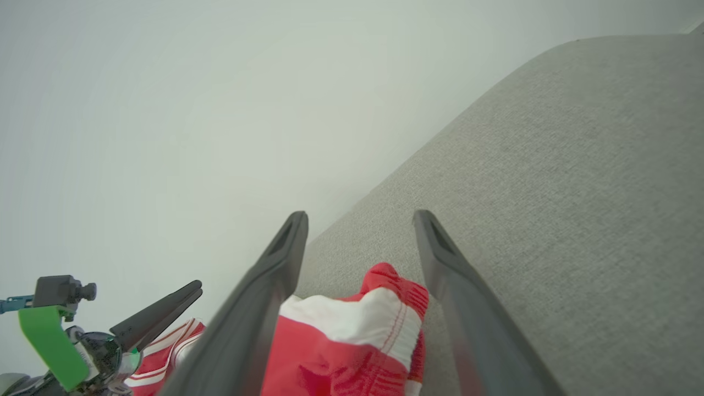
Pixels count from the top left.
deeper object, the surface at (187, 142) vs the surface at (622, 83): The surface at (187, 142).
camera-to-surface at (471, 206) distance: 21.6 centimetres.
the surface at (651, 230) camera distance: 12.7 centimetres.
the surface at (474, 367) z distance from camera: 5.9 centimetres.
